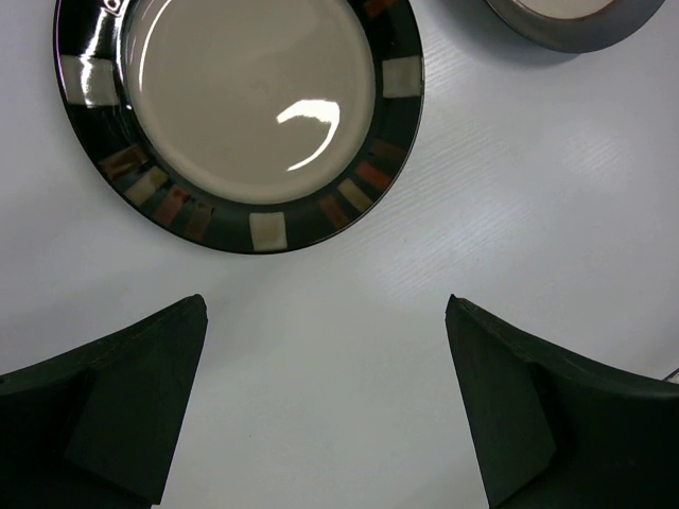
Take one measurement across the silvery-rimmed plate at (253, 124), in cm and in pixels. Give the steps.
True span ≈ 21.6 cm
Opposite edges: (73, 126), (417, 126)
Span in the image = 417 - 73 = 344 px
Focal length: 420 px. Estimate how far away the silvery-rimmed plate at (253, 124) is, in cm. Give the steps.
Distance = focal length · true span / span in the image = 420 · 21.6 / 344 = 26.4 cm
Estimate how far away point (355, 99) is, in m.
0.29
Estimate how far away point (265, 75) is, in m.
0.27
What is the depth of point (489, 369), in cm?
10.7
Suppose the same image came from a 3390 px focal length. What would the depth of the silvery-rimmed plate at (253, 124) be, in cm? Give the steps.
Distance = focal length · true span / span in the image = 3390 · 21.6 / 344 = 212.9 cm
